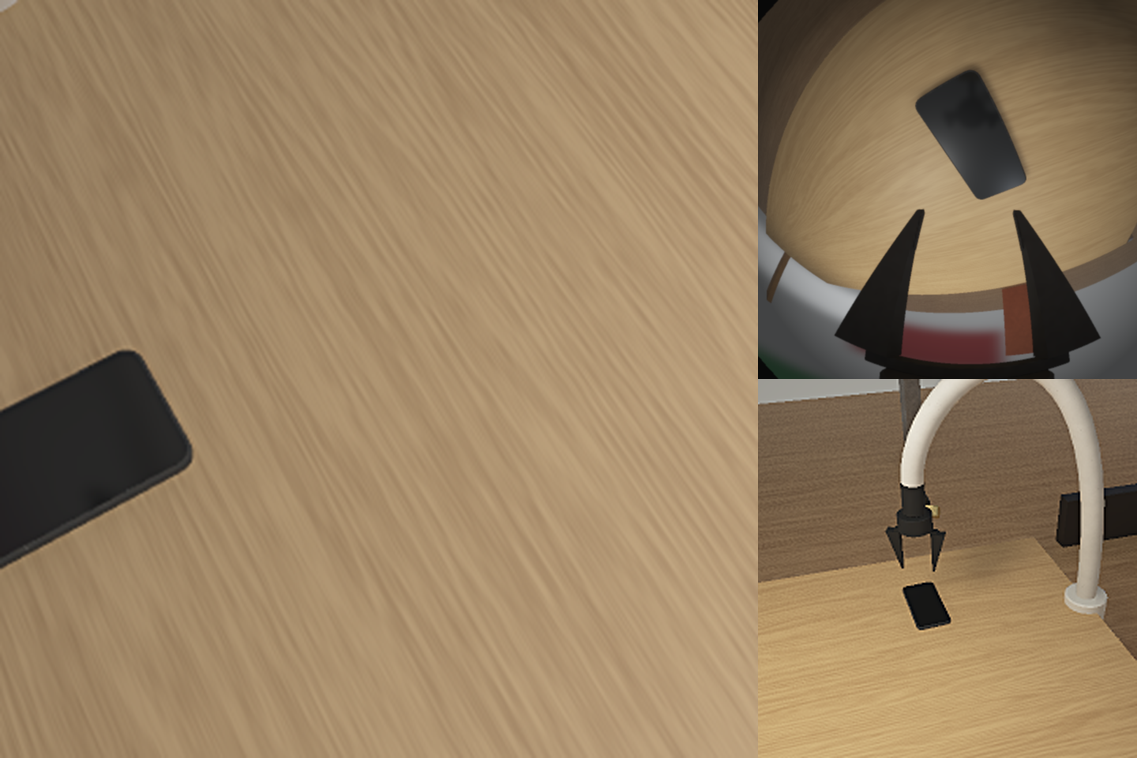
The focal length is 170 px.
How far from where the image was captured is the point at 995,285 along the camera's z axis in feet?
1.52

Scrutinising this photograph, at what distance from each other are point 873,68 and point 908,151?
11.1cm

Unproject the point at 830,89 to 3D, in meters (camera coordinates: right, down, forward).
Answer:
(-0.157, -0.126, 0.152)

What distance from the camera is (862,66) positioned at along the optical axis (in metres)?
0.14

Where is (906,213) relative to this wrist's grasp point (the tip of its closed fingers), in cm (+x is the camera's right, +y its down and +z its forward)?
(-8.3, 2.5, 16.3)

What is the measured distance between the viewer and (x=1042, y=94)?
0.440ft

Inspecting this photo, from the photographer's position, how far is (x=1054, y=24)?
0.08 m

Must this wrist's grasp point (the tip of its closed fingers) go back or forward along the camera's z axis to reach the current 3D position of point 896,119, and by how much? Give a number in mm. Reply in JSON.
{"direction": "forward", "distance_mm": 64}

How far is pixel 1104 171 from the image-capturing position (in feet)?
0.56

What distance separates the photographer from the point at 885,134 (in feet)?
0.62

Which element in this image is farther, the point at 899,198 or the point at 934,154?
the point at 899,198

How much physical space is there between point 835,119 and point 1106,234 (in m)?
0.58

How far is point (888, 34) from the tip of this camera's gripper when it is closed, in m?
0.19

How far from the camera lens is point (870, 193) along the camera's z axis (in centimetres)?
25.6

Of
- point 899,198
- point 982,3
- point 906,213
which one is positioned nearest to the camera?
point 982,3

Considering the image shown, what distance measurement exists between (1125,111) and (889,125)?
0.31m

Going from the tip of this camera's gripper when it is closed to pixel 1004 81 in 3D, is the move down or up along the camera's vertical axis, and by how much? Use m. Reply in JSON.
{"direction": "up", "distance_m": 0.123}

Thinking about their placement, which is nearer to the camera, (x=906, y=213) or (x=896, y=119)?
(x=896, y=119)

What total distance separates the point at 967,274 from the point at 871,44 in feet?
1.67

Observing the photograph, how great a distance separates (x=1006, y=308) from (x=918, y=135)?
104.04 inches

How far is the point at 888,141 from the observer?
194mm

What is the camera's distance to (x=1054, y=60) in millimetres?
107

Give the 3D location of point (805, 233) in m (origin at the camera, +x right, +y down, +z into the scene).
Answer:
(-0.509, 0.151, 0.430)

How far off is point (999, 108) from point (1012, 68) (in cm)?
4.7

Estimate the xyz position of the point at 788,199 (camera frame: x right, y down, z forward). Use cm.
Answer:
(-45.5, 2.7, 32.1)

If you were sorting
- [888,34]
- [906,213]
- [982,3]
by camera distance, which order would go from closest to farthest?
1. [982,3]
2. [888,34]
3. [906,213]
